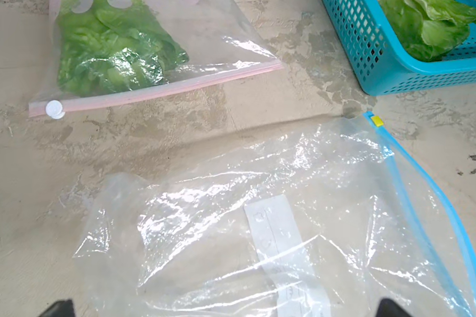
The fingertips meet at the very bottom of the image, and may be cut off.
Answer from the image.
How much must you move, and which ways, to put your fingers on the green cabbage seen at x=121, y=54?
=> left 100 mm, then up 20 mm, then forward 238 mm
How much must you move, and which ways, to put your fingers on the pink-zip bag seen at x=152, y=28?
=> left 73 mm, then up 38 mm, then forward 261 mm
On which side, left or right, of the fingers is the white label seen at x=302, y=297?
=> right
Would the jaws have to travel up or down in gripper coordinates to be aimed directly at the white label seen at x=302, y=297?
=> down
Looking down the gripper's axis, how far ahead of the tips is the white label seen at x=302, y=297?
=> about 145 mm
